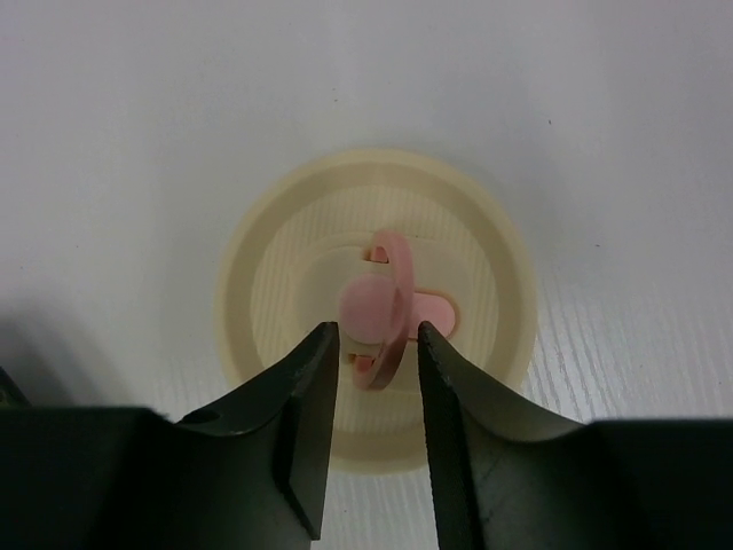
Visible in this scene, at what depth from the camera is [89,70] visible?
18.8 centimetres

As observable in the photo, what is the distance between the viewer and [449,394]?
8.8 cm

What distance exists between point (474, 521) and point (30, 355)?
0.645 feet

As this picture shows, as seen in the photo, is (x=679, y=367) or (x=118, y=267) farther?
(x=118, y=267)

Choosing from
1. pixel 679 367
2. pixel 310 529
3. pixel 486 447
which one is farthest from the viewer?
pixel 679 367

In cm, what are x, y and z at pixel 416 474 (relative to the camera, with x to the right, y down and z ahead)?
(1.6, 7.4, 16.6)

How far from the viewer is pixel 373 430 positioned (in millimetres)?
161

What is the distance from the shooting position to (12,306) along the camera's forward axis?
18.6 centimetres

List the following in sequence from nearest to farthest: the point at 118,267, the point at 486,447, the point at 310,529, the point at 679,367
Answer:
the point at 486,447, the point at 310,529, the point at 679,367, the point at 118,267

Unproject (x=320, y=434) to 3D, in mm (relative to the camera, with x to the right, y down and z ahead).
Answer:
(-13, 40, 113)

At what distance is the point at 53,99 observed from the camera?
189mm

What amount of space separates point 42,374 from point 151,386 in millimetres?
48

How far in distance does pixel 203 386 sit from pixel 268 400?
0.341ft

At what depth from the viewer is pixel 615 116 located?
0.165 meters

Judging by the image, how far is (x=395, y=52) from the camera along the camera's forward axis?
0.573 feet

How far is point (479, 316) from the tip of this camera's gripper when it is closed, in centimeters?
3.6

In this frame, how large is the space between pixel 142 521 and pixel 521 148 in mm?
165

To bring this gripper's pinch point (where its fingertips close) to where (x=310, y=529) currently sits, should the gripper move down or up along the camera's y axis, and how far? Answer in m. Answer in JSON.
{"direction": "down", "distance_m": 0.039}

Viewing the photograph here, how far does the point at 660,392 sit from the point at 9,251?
263 millimetres

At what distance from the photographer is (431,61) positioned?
6.81 inches

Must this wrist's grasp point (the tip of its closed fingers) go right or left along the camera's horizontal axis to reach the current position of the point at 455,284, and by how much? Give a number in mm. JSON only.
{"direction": "right", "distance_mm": 27}

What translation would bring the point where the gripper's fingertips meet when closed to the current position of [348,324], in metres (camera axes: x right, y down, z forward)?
(-0.009, -0.002, 0.006)

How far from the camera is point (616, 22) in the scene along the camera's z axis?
16.7 centimetres

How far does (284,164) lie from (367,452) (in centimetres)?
11.3

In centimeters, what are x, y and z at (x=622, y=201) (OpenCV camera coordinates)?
(9.2, -2.7, 16.3)

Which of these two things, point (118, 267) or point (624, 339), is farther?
point (118, 267)

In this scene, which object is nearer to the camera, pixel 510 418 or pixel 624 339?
pixel 510 418
